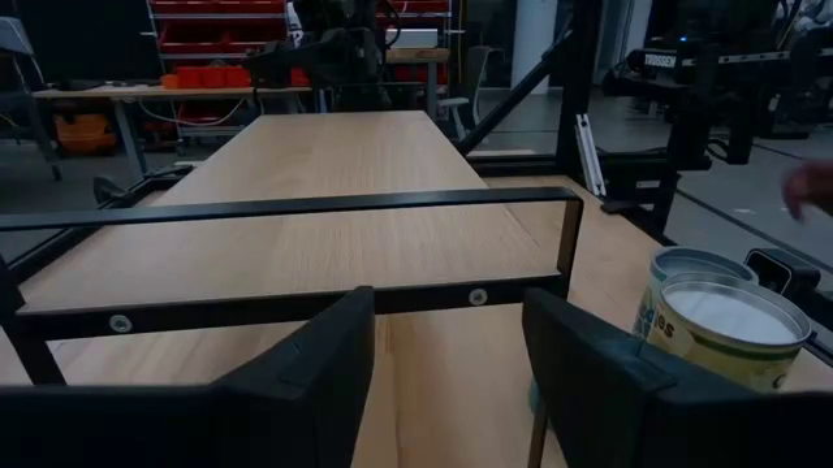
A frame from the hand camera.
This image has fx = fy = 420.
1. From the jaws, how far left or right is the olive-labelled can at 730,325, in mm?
155 millimeters to the right
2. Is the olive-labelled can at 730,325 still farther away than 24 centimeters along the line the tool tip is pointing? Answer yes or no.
no
